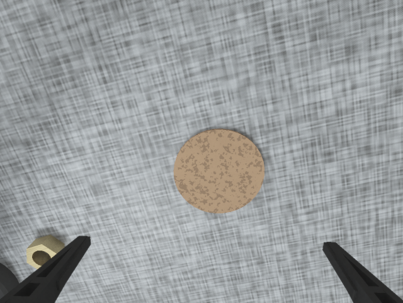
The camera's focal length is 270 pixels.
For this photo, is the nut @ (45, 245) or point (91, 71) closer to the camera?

Point (91, 71)

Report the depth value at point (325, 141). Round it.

26 cm

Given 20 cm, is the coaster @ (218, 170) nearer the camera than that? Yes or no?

No

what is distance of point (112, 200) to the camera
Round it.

29 cm

